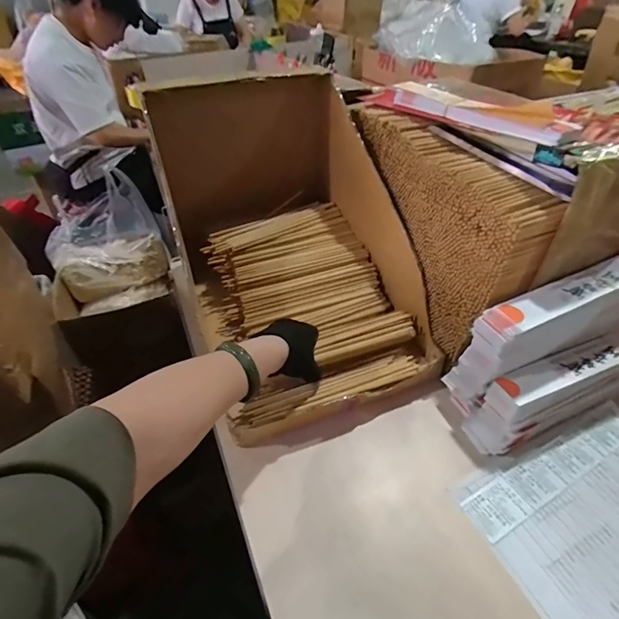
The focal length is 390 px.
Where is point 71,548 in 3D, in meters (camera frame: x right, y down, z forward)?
(-0.143, 0.143, 0.235)

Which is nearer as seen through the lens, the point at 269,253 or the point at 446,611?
the point at 446,611

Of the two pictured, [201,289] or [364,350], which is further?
[201,289]

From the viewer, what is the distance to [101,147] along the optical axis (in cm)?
129.9

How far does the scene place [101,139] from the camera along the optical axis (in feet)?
4.213

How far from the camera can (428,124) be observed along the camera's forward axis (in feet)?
1.958

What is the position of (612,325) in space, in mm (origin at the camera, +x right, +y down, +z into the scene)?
(420, 22, 543)

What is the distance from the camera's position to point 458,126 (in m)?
0.562

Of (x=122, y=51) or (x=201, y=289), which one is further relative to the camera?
(x=122, y=51)

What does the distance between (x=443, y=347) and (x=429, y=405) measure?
0.281 feet

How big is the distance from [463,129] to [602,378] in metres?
0.394

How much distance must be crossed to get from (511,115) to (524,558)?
514 millimetres

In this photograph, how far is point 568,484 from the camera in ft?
1.550

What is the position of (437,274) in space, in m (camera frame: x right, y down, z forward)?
(0.185, -0.051, 0.569)

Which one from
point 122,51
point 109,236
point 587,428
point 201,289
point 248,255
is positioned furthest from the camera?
point 122,51

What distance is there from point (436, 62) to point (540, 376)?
84.5 cm

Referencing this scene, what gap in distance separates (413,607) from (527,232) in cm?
41.1

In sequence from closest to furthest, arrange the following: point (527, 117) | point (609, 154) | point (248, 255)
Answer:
point (609, 154)
point (527, 117)
point (248, 255)

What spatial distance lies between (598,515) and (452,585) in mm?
198

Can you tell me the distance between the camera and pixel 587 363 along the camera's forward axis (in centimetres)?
50.8

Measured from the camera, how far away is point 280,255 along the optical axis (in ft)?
2.272

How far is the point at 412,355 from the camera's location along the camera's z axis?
612 millimetres

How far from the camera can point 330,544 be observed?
0.427 m
